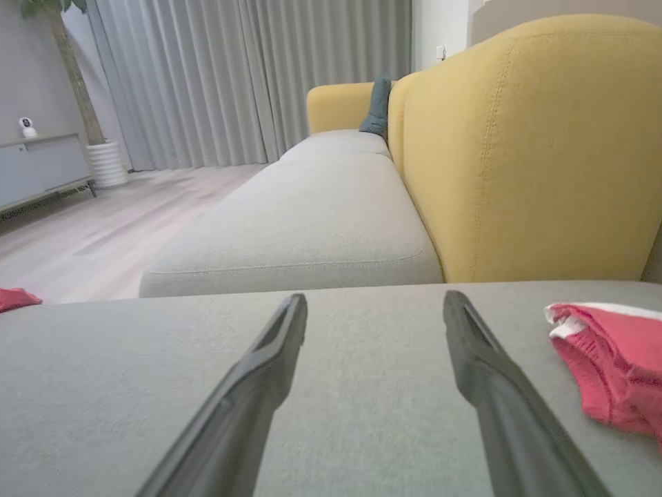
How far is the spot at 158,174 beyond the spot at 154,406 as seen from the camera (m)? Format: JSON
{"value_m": 3.54}
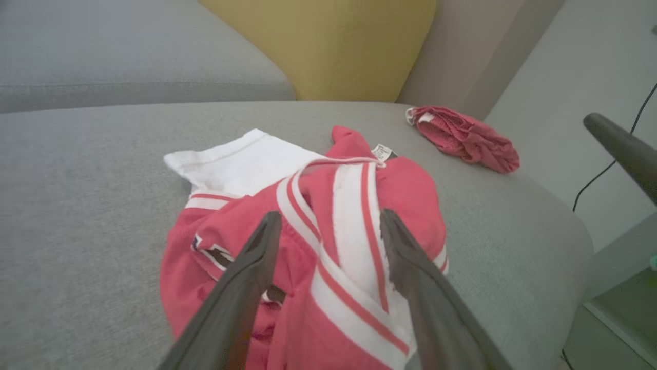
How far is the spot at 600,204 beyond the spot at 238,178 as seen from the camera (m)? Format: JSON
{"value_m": 0.40}
